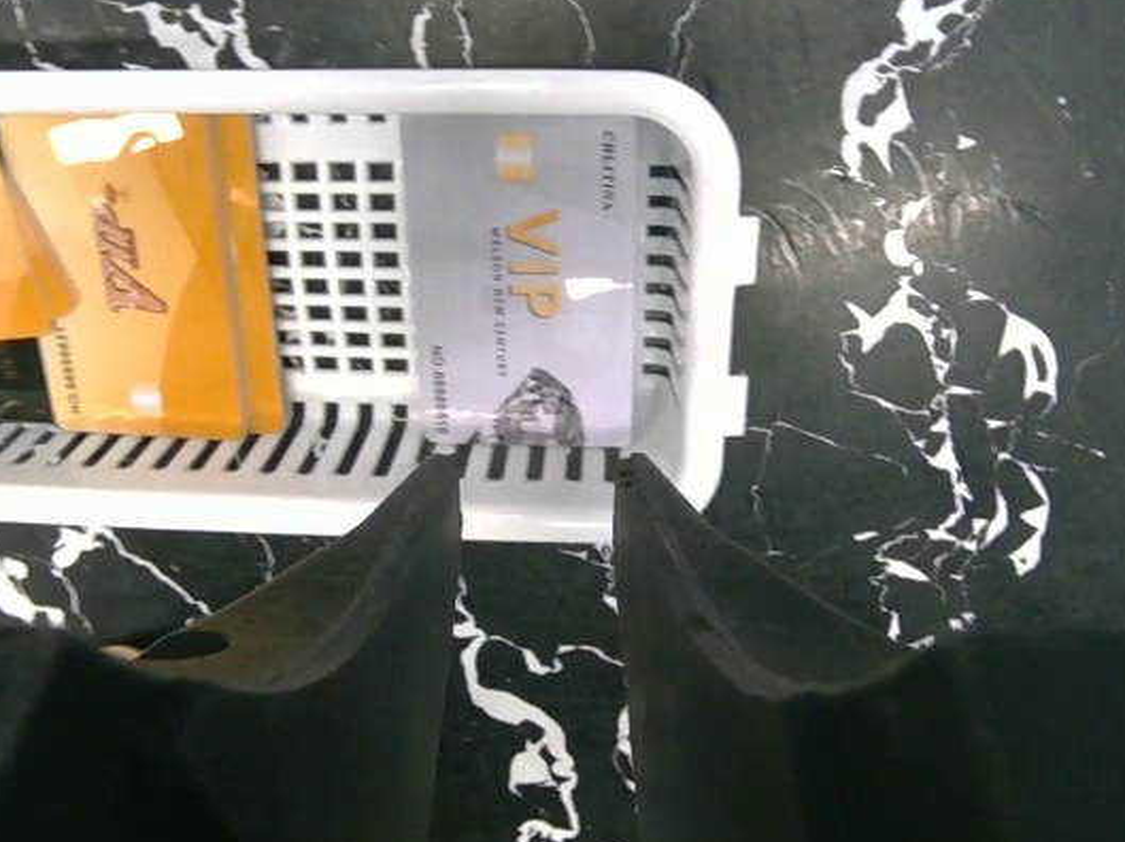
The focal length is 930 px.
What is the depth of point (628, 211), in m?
0.216
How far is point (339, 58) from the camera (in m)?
0.221
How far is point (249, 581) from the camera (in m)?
0.284
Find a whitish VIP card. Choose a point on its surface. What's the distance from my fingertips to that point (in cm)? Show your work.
Where the fingertips would meet: at (534, 472), depth ≈ 14.9 cm
Whitish VIP card: at (522, 183), depth ≈ 21.5 cm
Ahead = object depth − fingertip depth = 21.5 − 14.9 = 6.6 cm
Right of the fingertips ≈ -0.4 cm
Down from the fingertips ≈ -5.9 cm
Total distance = √(ahead² + right² + down²) = √(6.6² + (-0.4)² + (-5.9)²) = 8.9 cm
